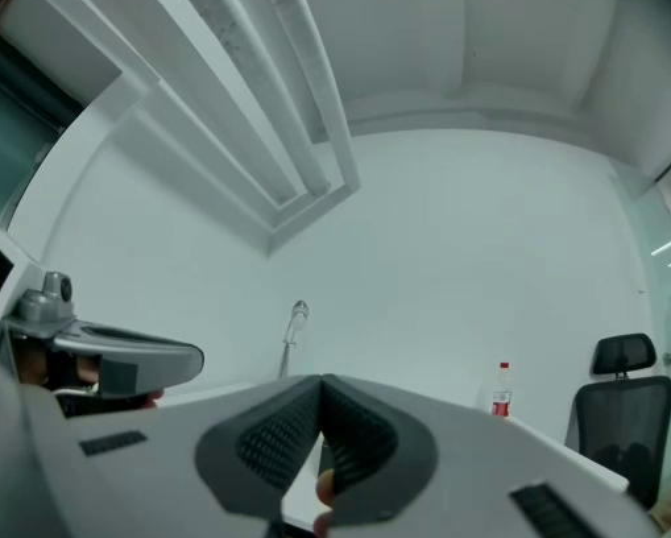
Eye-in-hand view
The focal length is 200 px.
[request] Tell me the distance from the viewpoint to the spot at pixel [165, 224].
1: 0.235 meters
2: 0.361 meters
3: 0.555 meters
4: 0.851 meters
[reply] 3: 0.555 meters
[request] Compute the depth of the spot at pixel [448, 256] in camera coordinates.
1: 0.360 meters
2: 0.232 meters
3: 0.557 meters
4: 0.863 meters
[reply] 4: 0.863 meters
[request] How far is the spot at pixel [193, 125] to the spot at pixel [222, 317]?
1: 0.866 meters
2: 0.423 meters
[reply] 1: 0.866 meters
